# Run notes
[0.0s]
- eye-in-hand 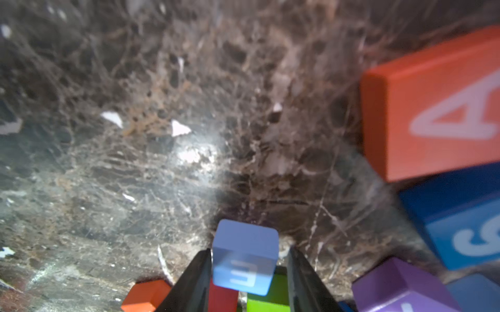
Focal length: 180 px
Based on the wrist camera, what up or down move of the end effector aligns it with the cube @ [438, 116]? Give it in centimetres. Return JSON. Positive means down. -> {"down_cm": -7.7}
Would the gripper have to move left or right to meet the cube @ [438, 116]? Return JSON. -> {"estimate": "right"}
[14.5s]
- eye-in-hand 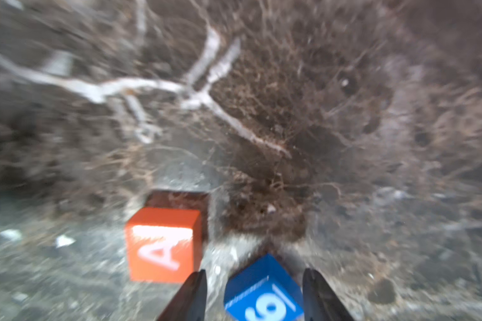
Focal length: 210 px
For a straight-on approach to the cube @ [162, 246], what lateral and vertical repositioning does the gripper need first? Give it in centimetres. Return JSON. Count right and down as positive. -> {"right_cm": -4.0, "down_cm": -1.4}
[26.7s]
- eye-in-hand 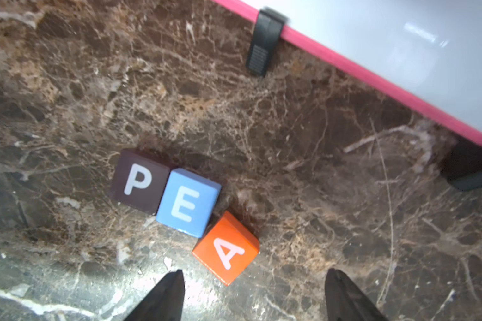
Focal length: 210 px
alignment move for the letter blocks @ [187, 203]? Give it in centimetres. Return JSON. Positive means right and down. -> {"right_cm": -3.8, "down_cm": -1.2}
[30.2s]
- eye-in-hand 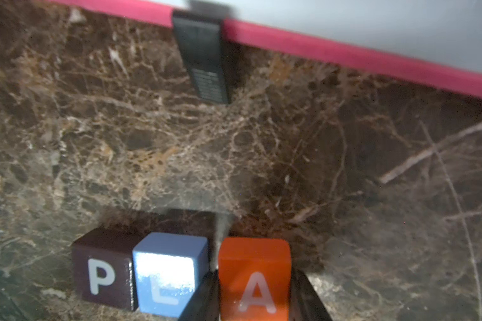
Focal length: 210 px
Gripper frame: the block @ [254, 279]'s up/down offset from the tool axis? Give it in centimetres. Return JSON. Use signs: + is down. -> {"down_cm": -1.2}
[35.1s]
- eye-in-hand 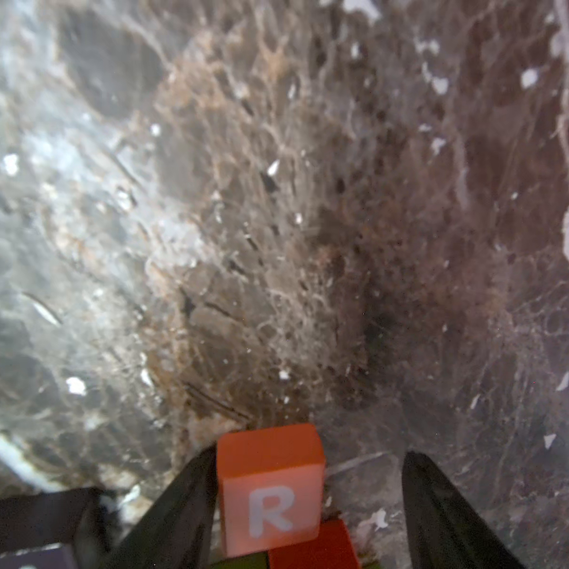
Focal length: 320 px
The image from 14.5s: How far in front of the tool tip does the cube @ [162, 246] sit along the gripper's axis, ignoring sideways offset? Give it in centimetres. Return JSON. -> {"estimate_cm": 0.6}
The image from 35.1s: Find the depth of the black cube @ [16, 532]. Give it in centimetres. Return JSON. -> {"estimate_cm": 7.8}
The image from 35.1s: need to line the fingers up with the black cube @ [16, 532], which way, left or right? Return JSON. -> {"estimate": "left"}
